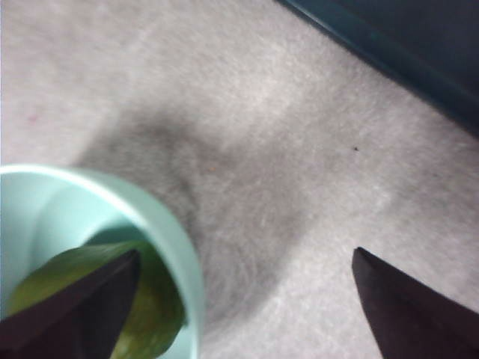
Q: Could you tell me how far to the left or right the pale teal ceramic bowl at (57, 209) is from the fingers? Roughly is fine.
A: Left by 93 mm.
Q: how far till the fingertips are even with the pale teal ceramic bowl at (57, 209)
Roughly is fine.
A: 45 mm.
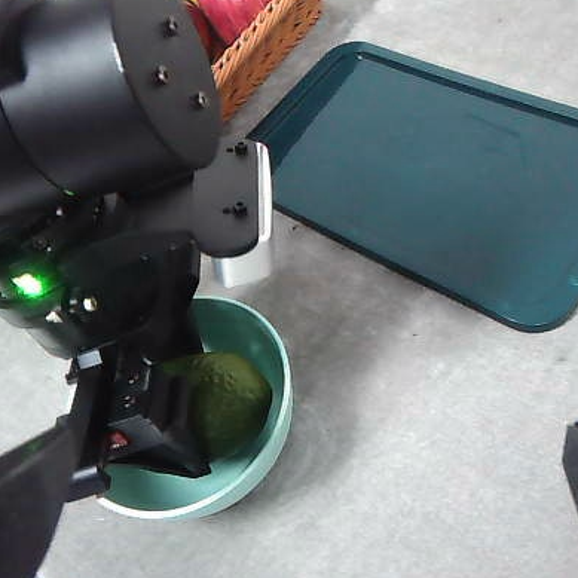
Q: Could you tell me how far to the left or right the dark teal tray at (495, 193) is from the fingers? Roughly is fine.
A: Right by 113 mm.
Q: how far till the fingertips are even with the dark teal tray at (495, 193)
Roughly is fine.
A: 317 mm.
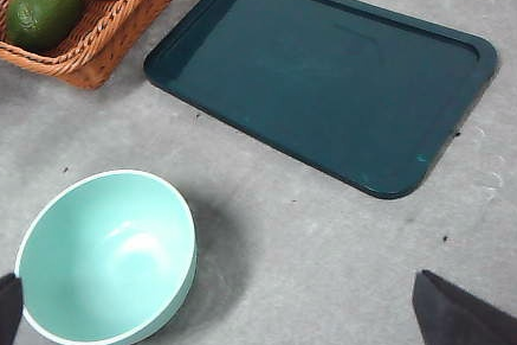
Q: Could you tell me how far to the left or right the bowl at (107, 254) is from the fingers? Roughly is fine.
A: Left by 82 mm.
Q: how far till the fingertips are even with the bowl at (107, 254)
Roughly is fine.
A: 239 mm.
